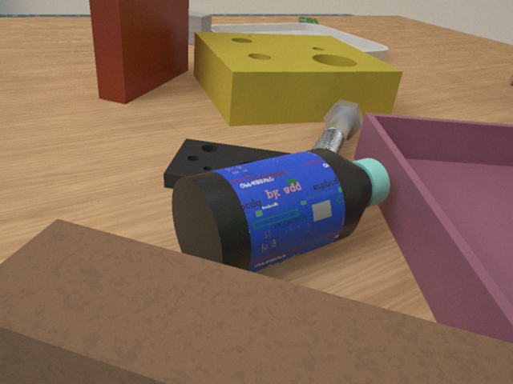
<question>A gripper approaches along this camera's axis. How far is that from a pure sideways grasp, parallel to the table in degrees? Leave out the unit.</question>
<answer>32</answer>
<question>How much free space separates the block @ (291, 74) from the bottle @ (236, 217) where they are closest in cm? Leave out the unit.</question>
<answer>13.9</answer>
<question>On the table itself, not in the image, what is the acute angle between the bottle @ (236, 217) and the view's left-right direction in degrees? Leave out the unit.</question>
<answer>33</answer>
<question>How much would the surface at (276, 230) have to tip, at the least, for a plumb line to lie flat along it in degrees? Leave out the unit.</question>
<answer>20</answer>
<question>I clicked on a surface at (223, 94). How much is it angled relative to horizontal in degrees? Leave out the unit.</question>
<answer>90</answer>
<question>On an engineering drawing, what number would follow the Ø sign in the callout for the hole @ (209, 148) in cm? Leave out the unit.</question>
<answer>1.3</answer>
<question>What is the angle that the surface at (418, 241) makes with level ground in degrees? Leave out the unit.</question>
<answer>90</answer>
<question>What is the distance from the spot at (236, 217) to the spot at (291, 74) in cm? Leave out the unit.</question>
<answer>23.3</answer>
